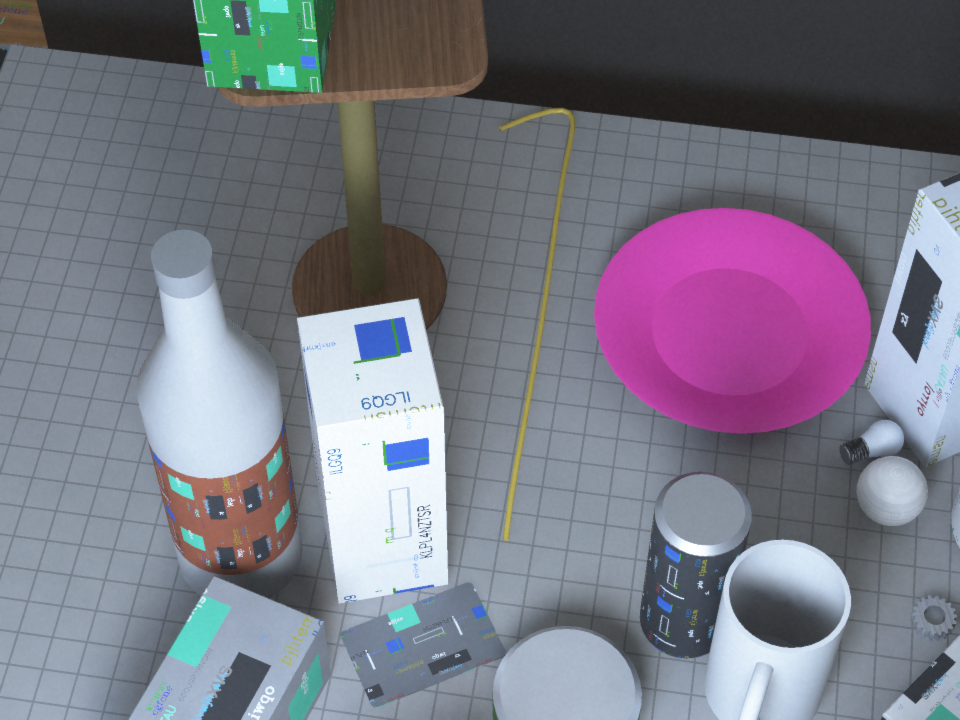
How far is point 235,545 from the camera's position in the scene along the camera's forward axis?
117.4 cm

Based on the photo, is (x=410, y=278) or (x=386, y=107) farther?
(x=386, y=107)

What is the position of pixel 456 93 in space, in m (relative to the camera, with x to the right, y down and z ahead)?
(-0.013, -0.142, 1.095)

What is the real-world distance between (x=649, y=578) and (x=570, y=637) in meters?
0.059

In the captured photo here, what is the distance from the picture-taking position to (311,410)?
3.700ft

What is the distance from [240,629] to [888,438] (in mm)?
421

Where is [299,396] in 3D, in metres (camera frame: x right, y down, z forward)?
(-0.116, 0.023, 1.321)

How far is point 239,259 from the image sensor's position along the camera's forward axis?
1.383 metres

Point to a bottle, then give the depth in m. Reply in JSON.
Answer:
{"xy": [217, 431], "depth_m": 1.079}

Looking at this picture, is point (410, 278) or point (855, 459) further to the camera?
point (410, 278)

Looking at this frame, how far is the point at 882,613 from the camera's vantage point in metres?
1.234

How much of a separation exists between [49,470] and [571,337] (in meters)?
0.346

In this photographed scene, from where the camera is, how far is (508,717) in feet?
3.798

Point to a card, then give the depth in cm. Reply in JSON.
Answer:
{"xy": [422, 644], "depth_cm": 122.1}

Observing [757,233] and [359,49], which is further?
[757,233]

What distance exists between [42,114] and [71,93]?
27mm

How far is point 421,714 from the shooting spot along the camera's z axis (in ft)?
3.925

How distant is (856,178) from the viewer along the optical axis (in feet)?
4.667

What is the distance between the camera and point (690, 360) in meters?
1.332
